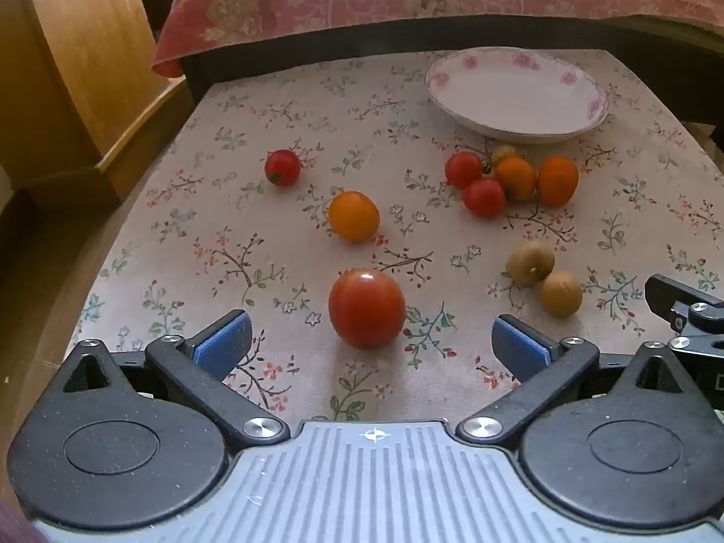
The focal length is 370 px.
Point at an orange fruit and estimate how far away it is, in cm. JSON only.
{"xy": [354, 216], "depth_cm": 24.2}
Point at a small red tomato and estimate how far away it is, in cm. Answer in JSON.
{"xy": [282, 167], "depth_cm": 28.6}
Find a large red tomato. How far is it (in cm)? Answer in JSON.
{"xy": [367, 308], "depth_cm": 18.1}
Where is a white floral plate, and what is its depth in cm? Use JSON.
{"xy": [516, 93], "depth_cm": 35.3}
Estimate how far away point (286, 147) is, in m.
0.34
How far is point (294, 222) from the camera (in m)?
0.27
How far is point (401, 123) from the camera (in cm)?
34.9
